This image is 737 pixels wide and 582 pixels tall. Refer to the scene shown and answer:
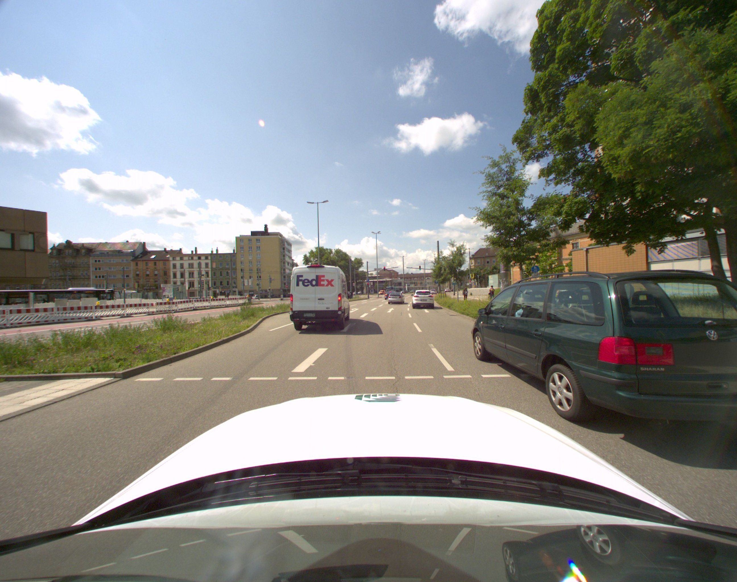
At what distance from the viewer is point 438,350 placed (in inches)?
279

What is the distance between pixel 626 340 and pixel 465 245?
65.9 ft

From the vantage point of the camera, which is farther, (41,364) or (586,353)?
(41,364)

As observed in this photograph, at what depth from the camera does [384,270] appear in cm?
5409

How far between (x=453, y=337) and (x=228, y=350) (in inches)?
261

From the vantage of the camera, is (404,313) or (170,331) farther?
(404,313)

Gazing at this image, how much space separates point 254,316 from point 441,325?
1036 cm

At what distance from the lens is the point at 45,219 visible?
64.9ft

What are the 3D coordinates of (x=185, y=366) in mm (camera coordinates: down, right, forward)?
(1599, -3952, 5794)

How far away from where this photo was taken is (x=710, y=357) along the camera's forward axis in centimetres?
218

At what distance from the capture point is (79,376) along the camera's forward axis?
16.3ft

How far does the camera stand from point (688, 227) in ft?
36.5

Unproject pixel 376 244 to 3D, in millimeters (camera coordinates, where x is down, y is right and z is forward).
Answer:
(-9904, 725, 61706)

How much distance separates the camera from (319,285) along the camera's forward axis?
33.1ft

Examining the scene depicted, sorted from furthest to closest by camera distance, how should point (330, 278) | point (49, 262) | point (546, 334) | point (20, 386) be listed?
1. point (49, 262)
2. point (330, 278)
3. point (20, 386)
4. point (546, 334)

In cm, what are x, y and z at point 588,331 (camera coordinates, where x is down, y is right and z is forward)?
(43, 225, 288)

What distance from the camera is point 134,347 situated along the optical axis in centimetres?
702

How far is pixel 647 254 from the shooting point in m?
22.5

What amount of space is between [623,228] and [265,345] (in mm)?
16128

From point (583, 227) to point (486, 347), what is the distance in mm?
12723

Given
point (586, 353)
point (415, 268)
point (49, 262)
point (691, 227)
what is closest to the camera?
point (586, 353)

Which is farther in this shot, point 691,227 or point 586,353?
point 691,227

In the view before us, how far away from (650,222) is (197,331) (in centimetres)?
1901
